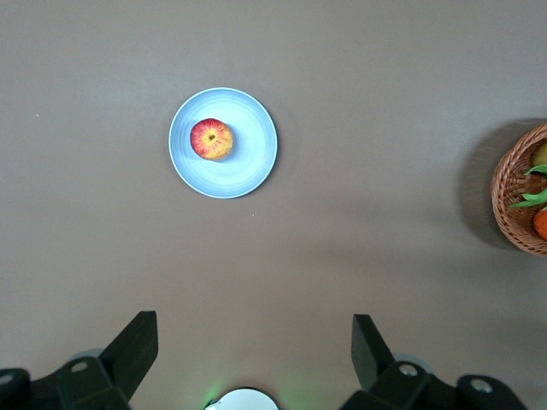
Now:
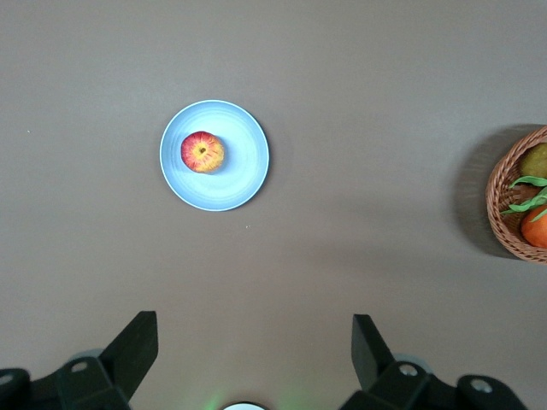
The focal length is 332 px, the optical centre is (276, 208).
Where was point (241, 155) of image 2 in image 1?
[249, 143]
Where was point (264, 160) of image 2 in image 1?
[272, 148]
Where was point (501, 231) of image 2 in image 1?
[505, 224]
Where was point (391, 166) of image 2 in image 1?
[397, 158]
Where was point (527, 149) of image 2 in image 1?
[534, 143]
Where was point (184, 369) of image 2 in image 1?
[187, 355]
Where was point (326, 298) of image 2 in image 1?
[329, 287]
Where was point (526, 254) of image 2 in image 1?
[529, 247]
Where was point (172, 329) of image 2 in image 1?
[176, 315]
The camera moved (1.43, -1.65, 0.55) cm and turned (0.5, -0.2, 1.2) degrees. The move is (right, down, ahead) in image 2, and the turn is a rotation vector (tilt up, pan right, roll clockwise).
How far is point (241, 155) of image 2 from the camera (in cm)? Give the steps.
Match in image 1: (249, 143)
Lens distortion: small
Without the rotation = (249, 143) rotated by (-0.5, 0.2, -1.2) degrees = (249, 147)
Disparity in x = 249 - 241 = 8 px, too small to triangulate
Depth by eye ~ 61.4 cm
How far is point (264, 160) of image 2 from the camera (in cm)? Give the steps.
Match in image 1: (272, 148)
Lens distortion: small
Without the rotation = (272, 148) rotated by (-0.5, 0.2, -1.2) degrees = (272, 151)
Disparity in y = 151 - 160 = -9 px, too small to triangulate
Depth by eye ~ 60.4 cm
